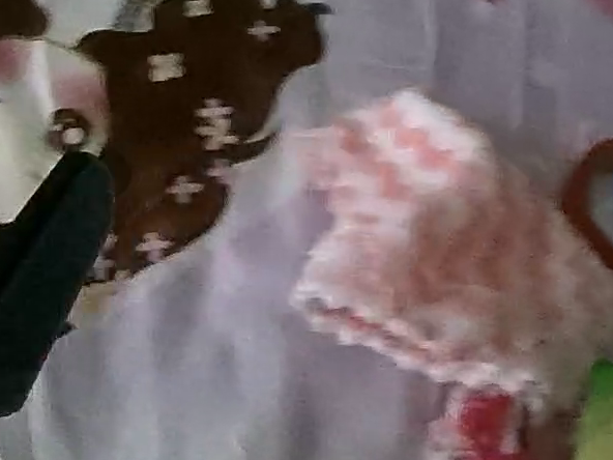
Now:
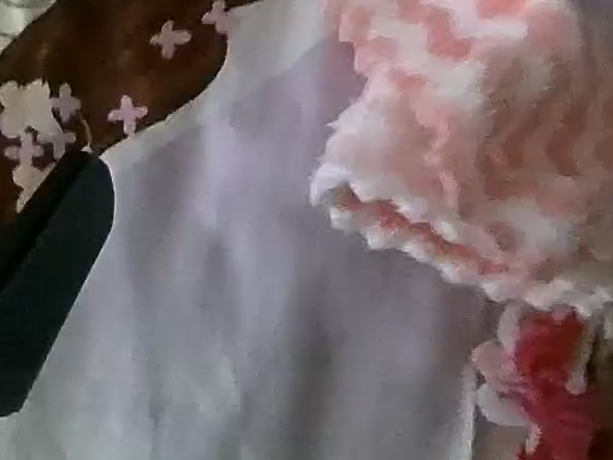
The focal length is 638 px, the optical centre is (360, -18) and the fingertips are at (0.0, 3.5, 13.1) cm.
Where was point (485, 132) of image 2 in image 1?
[416, 256]
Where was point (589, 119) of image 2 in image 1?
[514, 242]
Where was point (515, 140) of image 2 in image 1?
[446, 261]
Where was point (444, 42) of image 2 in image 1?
[391, 189]
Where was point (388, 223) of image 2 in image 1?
[352, 325]
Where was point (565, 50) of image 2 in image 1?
[482, 193]
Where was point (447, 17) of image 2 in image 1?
[394, 169]
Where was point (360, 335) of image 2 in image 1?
[340, 411]
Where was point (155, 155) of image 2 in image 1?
[177, 277]
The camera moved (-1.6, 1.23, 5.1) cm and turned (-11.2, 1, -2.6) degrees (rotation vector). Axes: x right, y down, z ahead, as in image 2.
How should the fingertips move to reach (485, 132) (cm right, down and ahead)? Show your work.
Match in image 1: (416, 256)
Lens distortion: significant, but it mostly cancels in the depth
Without the rotation = (416, 256) rotated by (11.2, -1, 2.6) degrees = (393, 120)
Disparity in x = 393 - 485 = -92 px
Pixels from centre = 393 - 360 = 33 px
Depth = (focal length · move right - pixels from centre · move ahead) / disparity = (638 · (-1.6) - 33 · 5.1) / (-92) = (-1020.8 - 168.3) / (-92) = -1189.1 / (-92) = 12.9 cm
Right of the camera = (x - centre x) · depth / focal length = (485 - 360) · 12.9 / 638 = 2.5 cm
Down from the camera = (y - centre y) · depth / focal length = (132 - (-18)) · 12.9 / 638 = 3.0 cm
From the fingertips = (right, down, depth) - fingertips = (2.5, 3.0, 12.9) - (0.0, 3.5, 13.1) = (2.5, -0.5, -0.2) cm
Between the fingers? maybe
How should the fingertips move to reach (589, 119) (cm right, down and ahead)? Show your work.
Match in image 1: (514, 242)
Lens distortion: significant, but it mostly cancels in the depth
Without the rotation = (514, 242) rotated by (11.2, -1, 2.6) degrees = (485, 111)
Disparity in x = 485 - 589 = -104 px
Pixels from centre = 485 - 360 = 125 px
Depth = (focal length · move right - pixels from centre · move ahead) / disparity = (638 · (-1.6) - 125 · 5.1) / (-104) = (-1020.8 - 637.5) / (-104) = -1658.3 / (-104) = 15.9 cm
Right of the camera ≈ 6.1 cm
Down from the camera ≈ 3.7 cm
From the fingertips = (right, down, depth) - fingertips = (6.1, 3.7, 15.9) - (0.0, 3.5, 13.1) = (6.1, 0.2, 2.8) cm
Between the fingers? no
